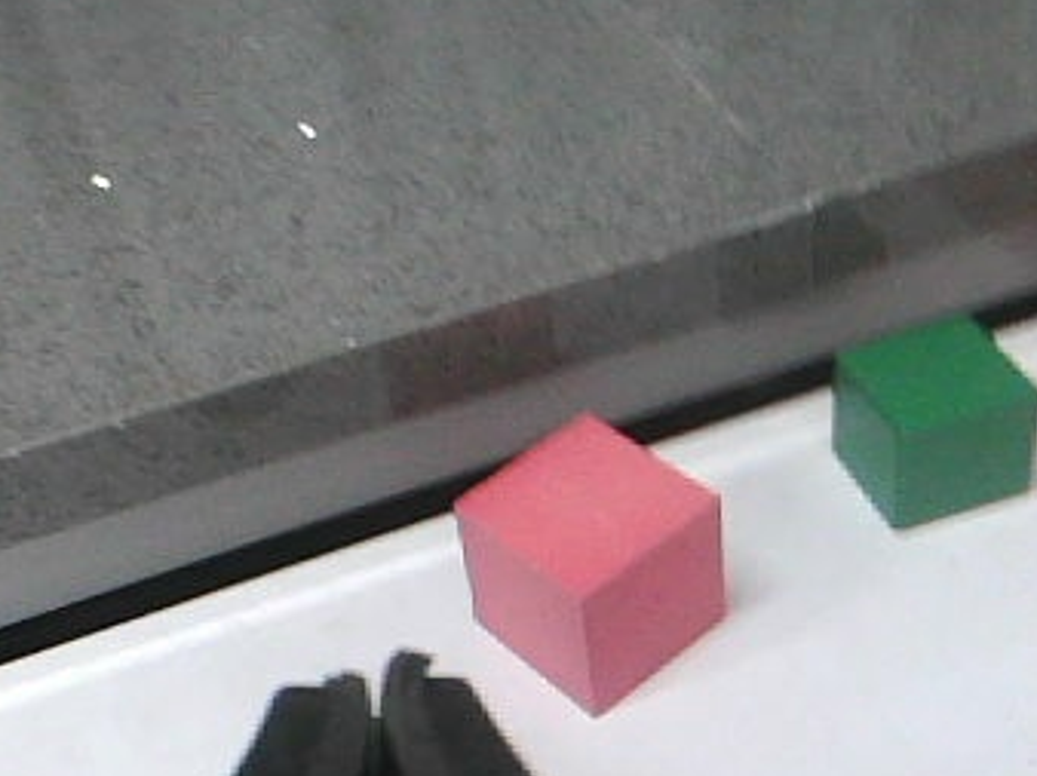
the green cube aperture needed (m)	0.071
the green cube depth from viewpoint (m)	0.493
